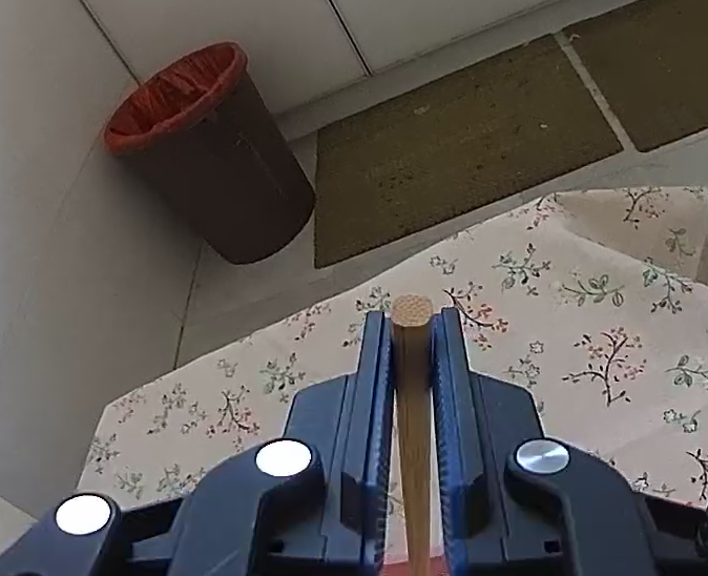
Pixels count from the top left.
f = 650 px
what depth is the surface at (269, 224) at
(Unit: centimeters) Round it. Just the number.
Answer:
106
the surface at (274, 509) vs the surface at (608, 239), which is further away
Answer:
surface at (608, 239)
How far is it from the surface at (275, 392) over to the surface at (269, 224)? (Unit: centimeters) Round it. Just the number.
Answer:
59
